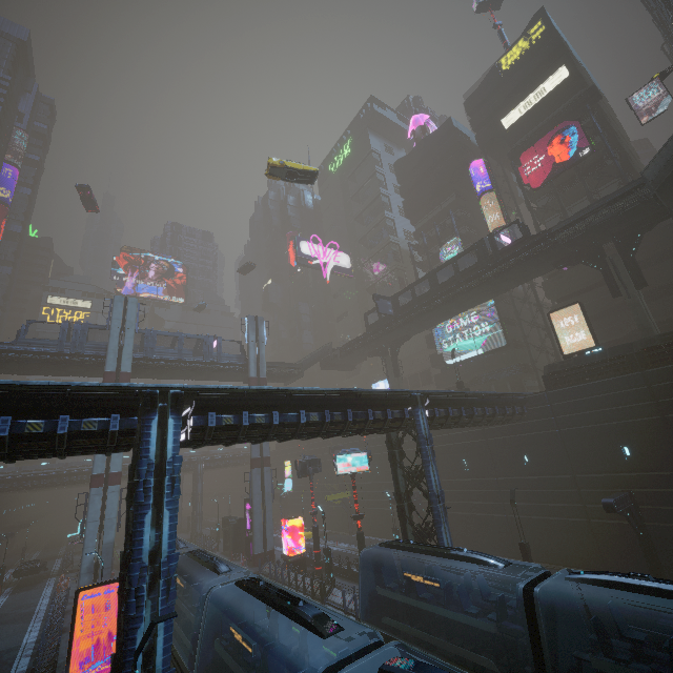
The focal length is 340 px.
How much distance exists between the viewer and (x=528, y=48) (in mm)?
41469

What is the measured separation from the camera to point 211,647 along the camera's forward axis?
1234 cm

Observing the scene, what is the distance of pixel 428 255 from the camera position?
49.6 meters

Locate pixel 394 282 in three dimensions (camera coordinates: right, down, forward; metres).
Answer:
(11.11, -10.31, 64.06)

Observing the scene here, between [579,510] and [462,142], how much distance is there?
48.2 meters

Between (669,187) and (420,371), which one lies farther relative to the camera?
(420,371)

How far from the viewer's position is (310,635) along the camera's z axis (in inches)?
385

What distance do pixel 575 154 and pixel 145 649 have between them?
159 ft

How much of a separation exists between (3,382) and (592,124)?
50999 millimetres

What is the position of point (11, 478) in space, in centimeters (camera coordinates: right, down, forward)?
(-4256, 1863, 4400)

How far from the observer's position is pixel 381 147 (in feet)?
250

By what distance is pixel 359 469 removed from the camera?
25188 millimetres

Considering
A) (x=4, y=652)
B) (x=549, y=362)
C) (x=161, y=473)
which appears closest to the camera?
(x=161, y=473)

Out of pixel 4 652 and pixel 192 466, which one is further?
pixel 192 466

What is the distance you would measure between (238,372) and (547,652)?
3638cm

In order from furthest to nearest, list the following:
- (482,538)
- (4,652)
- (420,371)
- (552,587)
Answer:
(420,371) → (482,538) → (4,652) → (552,587)

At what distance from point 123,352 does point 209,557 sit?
2402 cm

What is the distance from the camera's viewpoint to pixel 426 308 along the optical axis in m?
37.6

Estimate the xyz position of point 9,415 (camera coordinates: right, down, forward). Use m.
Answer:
(-9.76, 2.37, 10.05)

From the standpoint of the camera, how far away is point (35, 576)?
40.9 m

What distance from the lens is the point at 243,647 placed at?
31.3 ft

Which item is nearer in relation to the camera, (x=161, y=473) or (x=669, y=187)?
(x=161, y=473)

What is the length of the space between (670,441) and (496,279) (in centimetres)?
1730
